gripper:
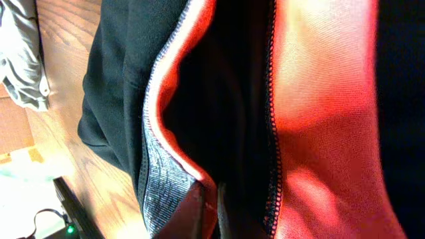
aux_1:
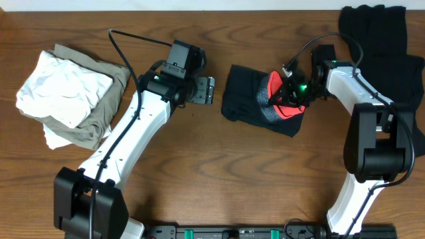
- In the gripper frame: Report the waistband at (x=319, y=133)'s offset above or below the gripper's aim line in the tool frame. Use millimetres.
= 27 up
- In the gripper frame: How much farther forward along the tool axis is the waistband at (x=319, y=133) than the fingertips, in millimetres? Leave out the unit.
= 10
